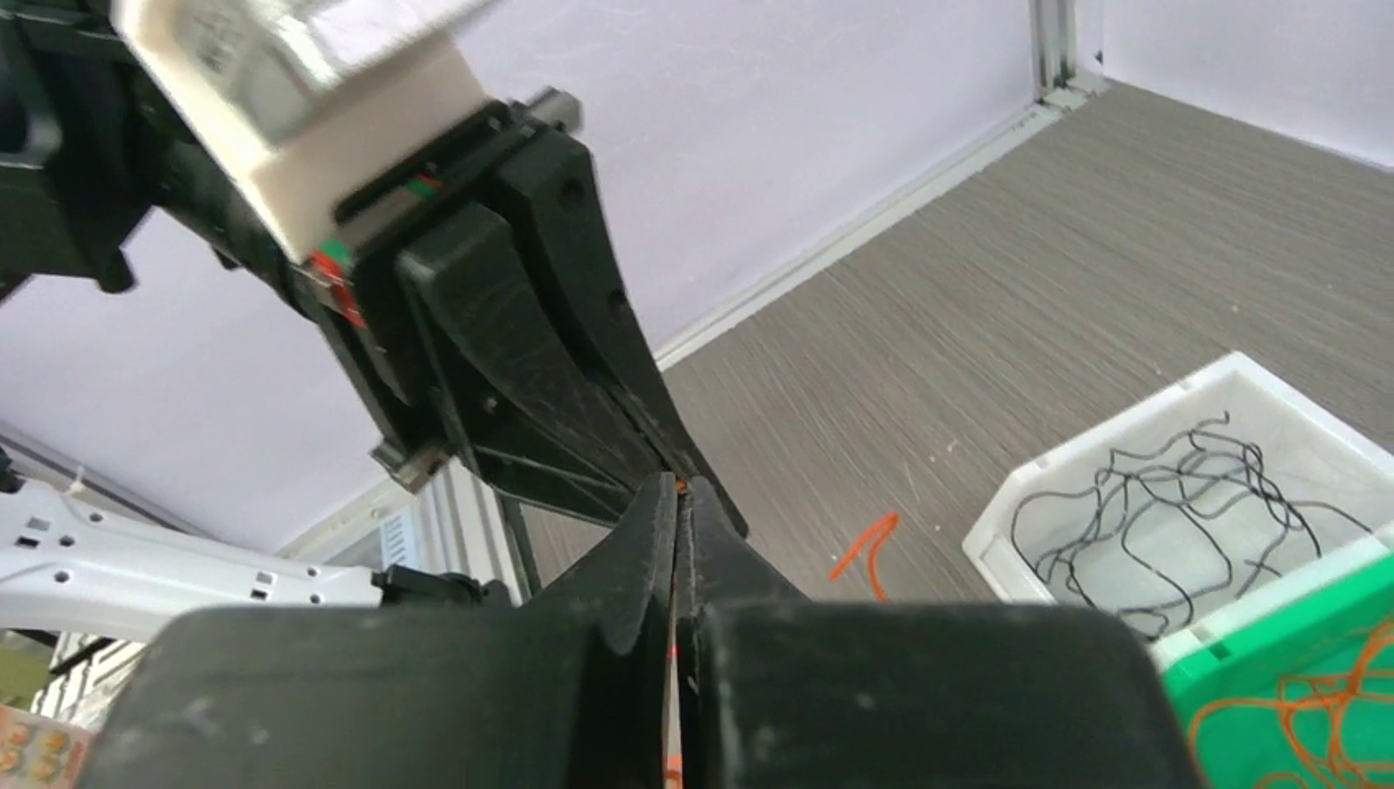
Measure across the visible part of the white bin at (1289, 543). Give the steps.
Real size ≈ 12.3 cm
Edges: (1130, 410), (1243, 626)
Size in pixels = sqrt((1243 - 1130)^2 + (626 - 410)^2) = 244 px
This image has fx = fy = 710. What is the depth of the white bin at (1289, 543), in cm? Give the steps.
Depth = focal length * real size / size in pixels = 710 * 12.3 / 244 = 35.8 cm
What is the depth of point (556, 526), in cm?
63.0
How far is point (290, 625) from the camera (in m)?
0.034
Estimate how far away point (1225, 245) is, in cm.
52.5
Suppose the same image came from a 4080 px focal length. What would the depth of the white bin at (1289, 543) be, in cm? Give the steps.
Depth = focal length * real size / size in pixels = 4080 * 12.3 / 244 = 205.7 cm
